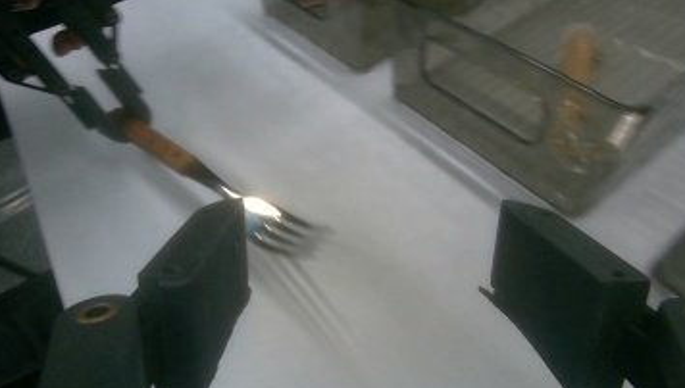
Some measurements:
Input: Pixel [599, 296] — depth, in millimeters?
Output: 69 millimeters
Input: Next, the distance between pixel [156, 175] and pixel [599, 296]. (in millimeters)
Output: 270 millimeters
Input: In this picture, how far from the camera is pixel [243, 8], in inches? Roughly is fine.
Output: 16 inches
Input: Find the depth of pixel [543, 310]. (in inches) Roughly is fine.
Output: 3 inches
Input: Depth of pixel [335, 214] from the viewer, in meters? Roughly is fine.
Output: 0.24 meters
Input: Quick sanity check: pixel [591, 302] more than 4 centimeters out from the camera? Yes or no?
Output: Yes
